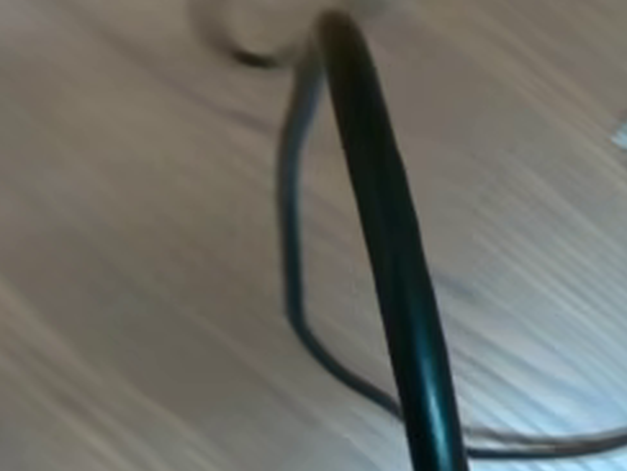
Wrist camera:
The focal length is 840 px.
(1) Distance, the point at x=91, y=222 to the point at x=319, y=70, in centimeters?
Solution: about 11.5 cm
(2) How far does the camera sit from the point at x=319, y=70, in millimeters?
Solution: about 372 mm
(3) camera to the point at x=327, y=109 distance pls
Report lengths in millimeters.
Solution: about 371 mm
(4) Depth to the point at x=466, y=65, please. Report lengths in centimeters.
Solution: about 36.9 cm
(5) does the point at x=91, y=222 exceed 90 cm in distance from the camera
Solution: no
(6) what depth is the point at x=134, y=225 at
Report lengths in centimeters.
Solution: about 37.2 cm
